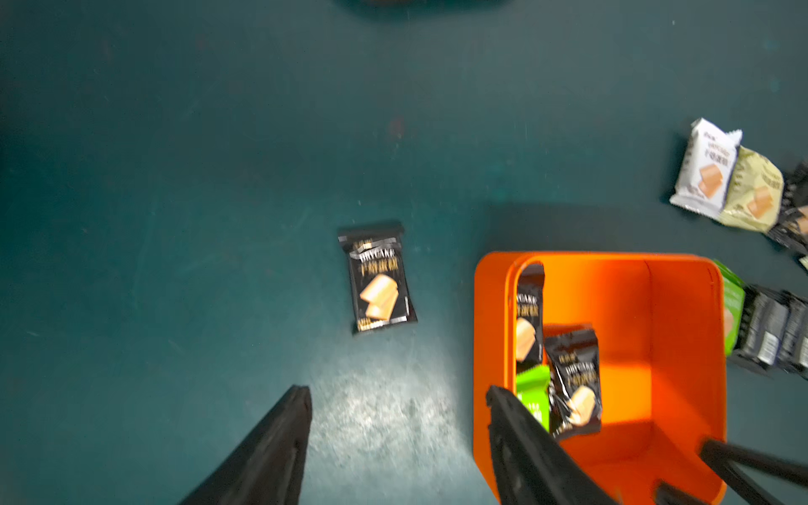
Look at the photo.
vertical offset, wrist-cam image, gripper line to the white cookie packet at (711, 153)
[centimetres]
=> 4 cm up.
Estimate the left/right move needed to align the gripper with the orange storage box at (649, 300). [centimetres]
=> 24 cm right.
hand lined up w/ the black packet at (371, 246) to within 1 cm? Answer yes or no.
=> No.
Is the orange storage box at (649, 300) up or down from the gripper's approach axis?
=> Down.
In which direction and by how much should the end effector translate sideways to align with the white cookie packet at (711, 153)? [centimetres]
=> 30 cm right.
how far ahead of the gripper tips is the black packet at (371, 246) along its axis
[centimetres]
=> 13 cm.
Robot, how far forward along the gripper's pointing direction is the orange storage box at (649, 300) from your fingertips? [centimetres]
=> 16 cm.
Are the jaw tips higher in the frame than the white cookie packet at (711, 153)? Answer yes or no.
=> No.
